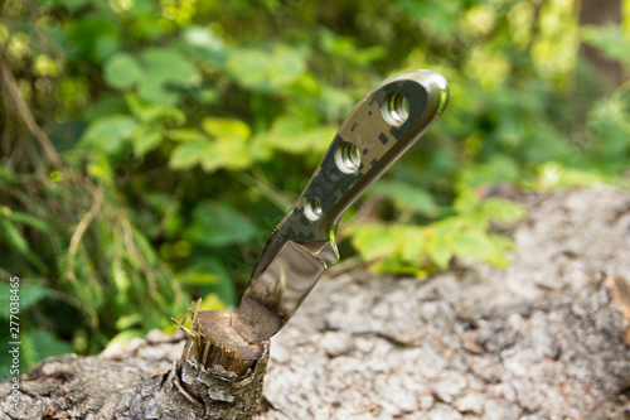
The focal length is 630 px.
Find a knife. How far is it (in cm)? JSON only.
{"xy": [334, 196], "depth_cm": 31.0}
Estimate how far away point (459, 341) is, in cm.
42.5
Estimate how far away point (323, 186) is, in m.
0.313
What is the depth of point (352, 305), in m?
0.456
